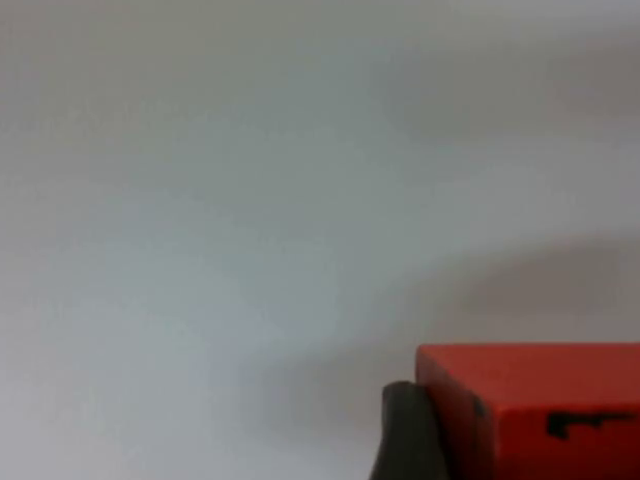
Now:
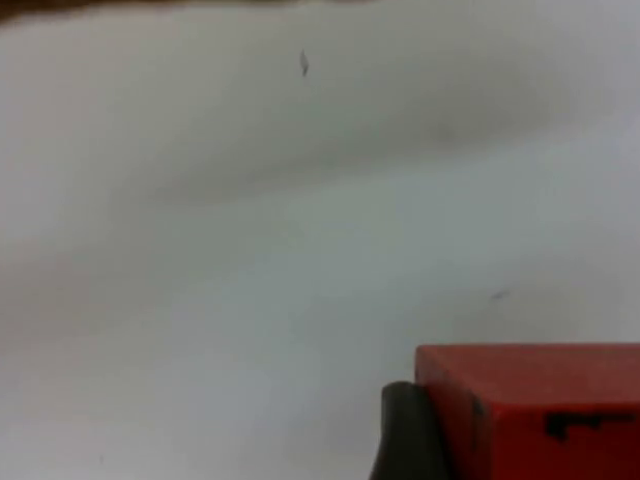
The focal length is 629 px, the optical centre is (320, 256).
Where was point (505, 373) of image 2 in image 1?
on the gripper
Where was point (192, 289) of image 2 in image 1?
[147, 78]
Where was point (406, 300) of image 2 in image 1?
[609, 159]
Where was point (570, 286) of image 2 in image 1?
out of view
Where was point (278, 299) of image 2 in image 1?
[326, 122]
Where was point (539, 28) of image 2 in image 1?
out of view
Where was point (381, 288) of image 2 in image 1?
[559, 127]
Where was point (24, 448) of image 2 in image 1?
out of view
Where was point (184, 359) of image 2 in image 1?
[120, 222]
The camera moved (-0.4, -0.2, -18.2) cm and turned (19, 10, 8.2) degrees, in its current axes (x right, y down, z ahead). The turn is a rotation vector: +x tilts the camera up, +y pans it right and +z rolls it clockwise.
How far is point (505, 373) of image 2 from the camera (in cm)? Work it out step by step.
In image 1: it moves with the camera, so can't triangulate
Estimated depth ≈ 10.1 cm
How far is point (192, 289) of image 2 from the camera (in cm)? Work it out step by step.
In image 1: (147, 78)
Lens distortion: small
Corrected for the turn = (147, 78) rotated by (-19, -10, -8.2) degrees = (19, 322)
Shift in x = 19 − 192 = -173 px
Pixels from centre = 19 − 320 = -301 px
Depth = (focal length × move right − pixels from centre × move ahead) / shift = (629 × (-0.4) − (-301) × (-18.2)) / (-173) = (-251.6 − 5478.2) / (-173) = -5729.8 / (-173) = 33.1 cm
